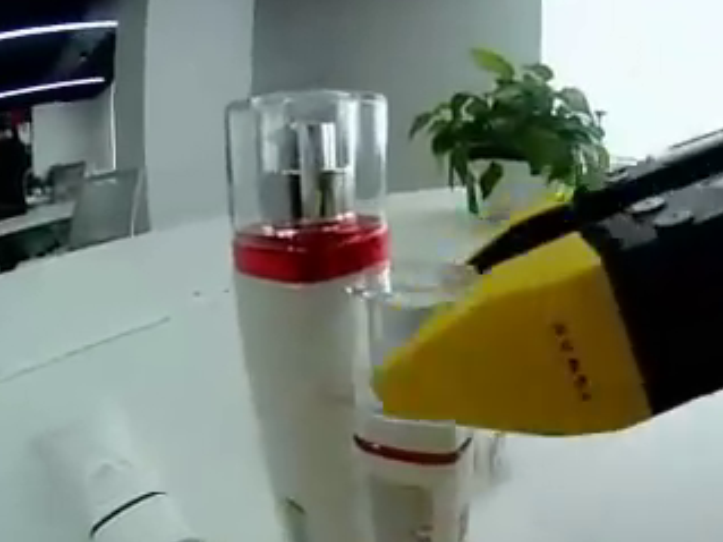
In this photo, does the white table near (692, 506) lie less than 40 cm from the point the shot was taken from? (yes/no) Yes.
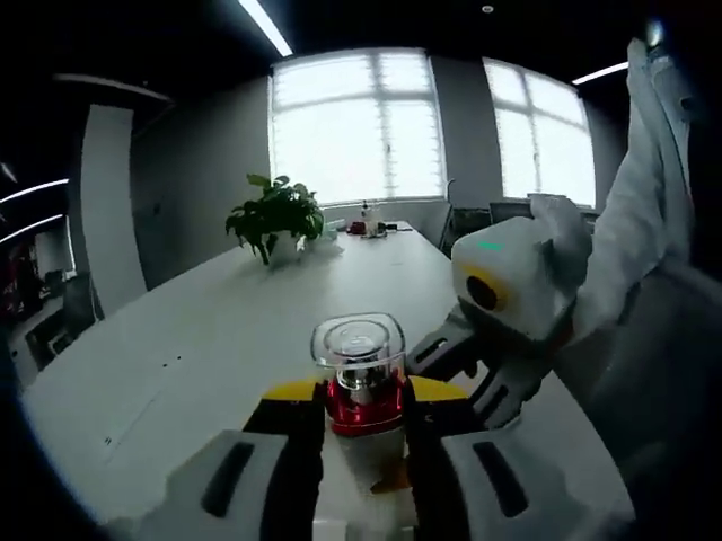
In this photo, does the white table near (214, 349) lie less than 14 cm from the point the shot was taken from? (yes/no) No.
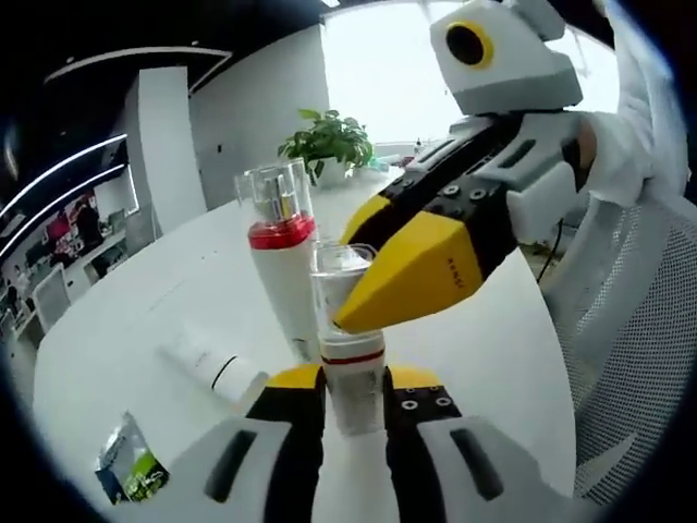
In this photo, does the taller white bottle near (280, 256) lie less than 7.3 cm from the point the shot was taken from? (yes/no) No.
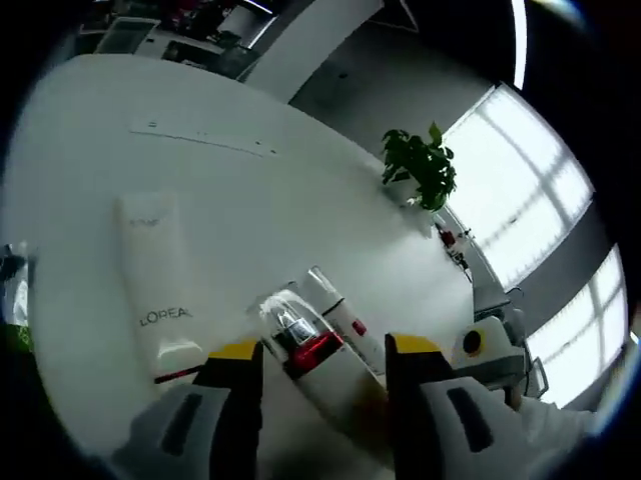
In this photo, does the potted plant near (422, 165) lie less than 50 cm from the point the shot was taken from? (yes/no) No.
